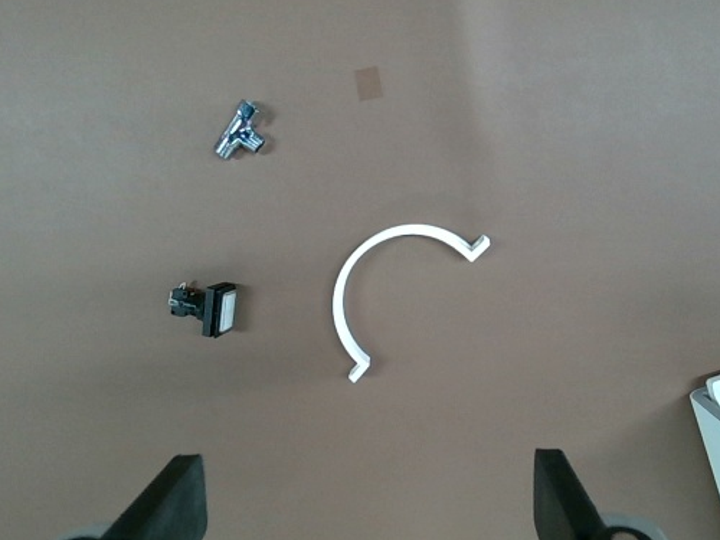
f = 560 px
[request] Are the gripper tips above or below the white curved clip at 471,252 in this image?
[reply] below
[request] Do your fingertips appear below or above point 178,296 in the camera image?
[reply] below
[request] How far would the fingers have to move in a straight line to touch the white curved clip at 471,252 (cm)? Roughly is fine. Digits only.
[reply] 40
